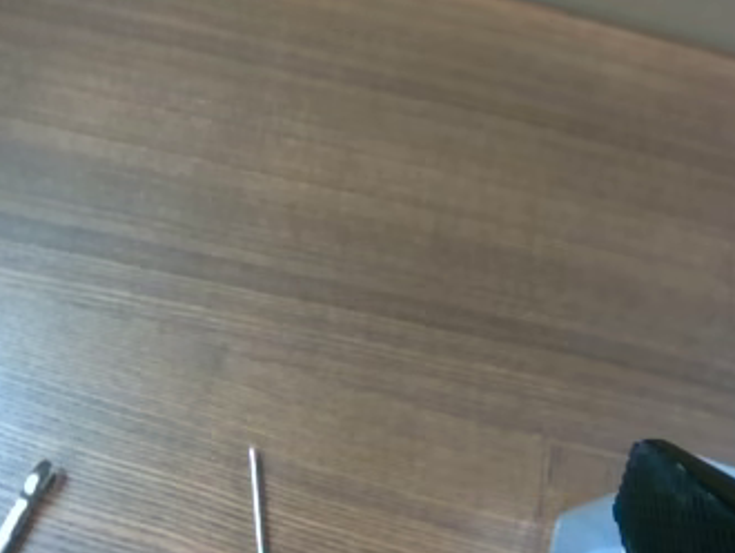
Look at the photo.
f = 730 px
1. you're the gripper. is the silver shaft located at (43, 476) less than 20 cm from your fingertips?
no
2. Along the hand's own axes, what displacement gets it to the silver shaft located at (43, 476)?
10.7 cm to the left, 17.2 cm down and 16.7 cm forward
